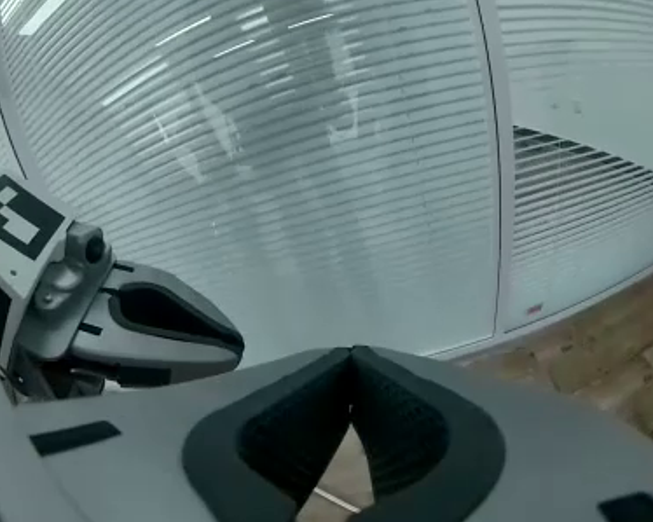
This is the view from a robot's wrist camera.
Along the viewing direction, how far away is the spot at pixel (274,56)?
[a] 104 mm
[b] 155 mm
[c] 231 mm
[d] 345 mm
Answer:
d
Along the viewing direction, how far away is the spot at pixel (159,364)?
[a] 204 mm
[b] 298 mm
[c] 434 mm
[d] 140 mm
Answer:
d
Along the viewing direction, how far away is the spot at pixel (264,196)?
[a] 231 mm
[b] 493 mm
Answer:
b
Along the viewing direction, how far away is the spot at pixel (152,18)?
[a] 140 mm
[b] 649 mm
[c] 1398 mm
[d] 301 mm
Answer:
d
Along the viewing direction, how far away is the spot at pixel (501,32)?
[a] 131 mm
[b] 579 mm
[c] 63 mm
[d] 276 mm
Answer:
d
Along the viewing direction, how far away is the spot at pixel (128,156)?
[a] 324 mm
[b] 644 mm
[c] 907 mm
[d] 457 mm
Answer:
d
